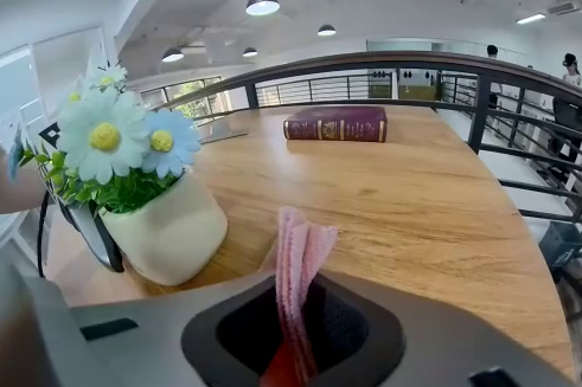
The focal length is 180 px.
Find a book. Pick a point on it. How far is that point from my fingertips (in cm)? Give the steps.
Where the fingertips would meet: pixel (289, 267), depth ≈ 10.7 cm
Book: pixel (333, 126), depth ≈ 35.1 cm
Forward = object depth − fingertip depth = 35.1 − 10.7 = 24.4 cm
Right of the fingertips ≈ 7.3 cm
Down from the fingertips ≈ -16.9 cm
Straight-line distance = √(forward² + right² + down²) = √(24.4² + 7.3² + (-16.9)²) = 30.6 cm
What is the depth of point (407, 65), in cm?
61.4
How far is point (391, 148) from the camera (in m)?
0.305
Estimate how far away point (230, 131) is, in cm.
53.2
